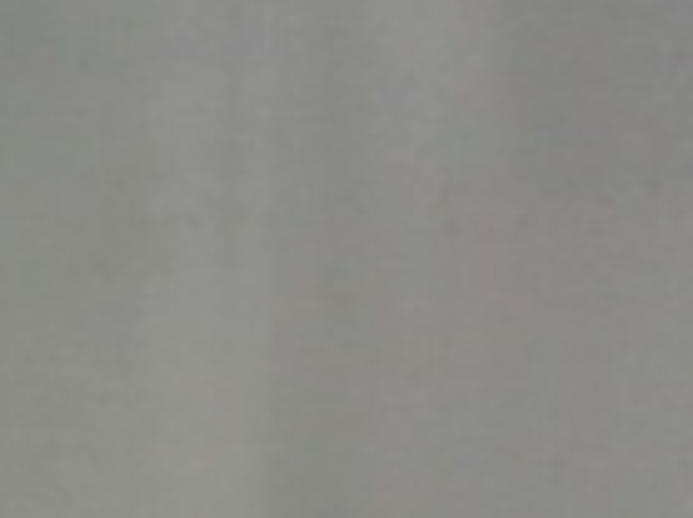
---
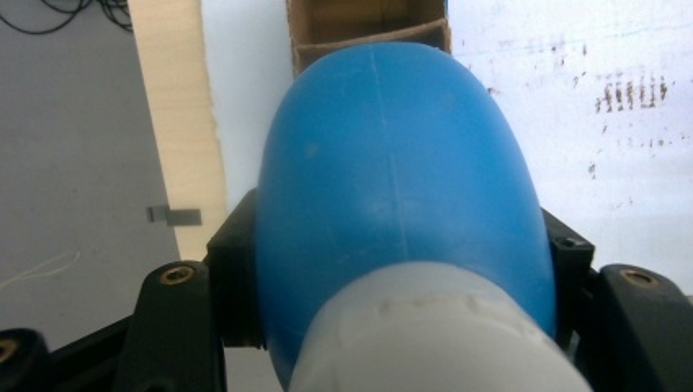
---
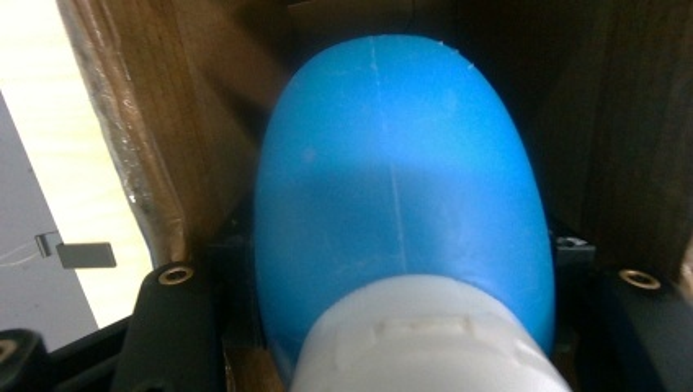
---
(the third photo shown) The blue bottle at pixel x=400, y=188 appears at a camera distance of 0.069 meters.
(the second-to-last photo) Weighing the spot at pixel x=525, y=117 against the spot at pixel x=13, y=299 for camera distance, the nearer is the spot at pixel x=525, y=117.
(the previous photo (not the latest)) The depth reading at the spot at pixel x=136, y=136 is 1.060 meters.
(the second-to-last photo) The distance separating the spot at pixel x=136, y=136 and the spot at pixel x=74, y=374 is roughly 1.173 meters.
